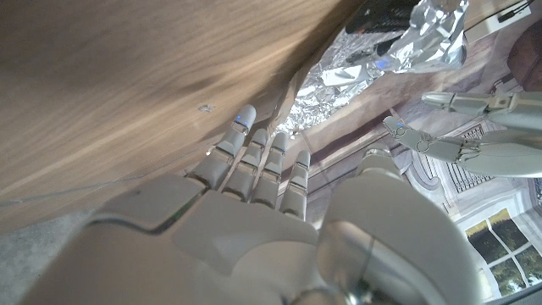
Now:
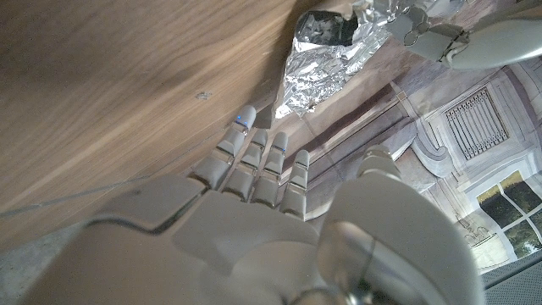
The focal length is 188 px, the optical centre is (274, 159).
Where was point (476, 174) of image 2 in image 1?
[466, 208]
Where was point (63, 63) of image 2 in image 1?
[65, 74]
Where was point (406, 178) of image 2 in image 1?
hidden
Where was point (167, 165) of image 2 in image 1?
[160, 167]
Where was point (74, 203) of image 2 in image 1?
[57, 200]
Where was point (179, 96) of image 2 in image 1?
[181, 107]
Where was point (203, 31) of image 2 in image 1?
[214, 52]
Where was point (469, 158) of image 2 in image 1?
[460, 191]
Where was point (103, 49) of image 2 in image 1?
[110, 63]
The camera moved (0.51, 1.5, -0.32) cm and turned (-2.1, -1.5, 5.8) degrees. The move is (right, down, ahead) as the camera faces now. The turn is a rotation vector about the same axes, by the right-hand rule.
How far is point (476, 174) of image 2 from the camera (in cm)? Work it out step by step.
Same point in image 1: (466, 208)
Lens distortion: small
Without the rotation = (466, 208) rotated by (2.1, 1.5, -5.8) degrees = (479, 182)
Parallax in y = 182 - 174 = 8 px, too small to triangulate
Depth by eye ≈ 66.1 cm
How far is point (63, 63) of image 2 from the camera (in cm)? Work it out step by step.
Same point in image 1: (65, 74)
Lens distortion: small, but non-square pixels can throw off triangulation
Depth by eye ≈ 10.5 cm
